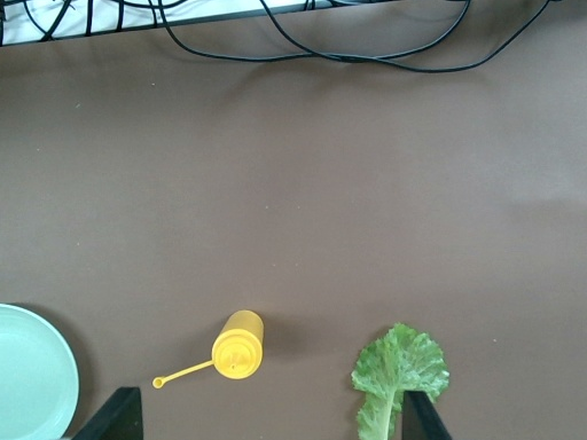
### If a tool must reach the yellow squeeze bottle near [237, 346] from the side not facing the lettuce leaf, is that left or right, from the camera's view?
left

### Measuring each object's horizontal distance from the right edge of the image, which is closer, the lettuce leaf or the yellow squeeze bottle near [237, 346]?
the lettuce leaf

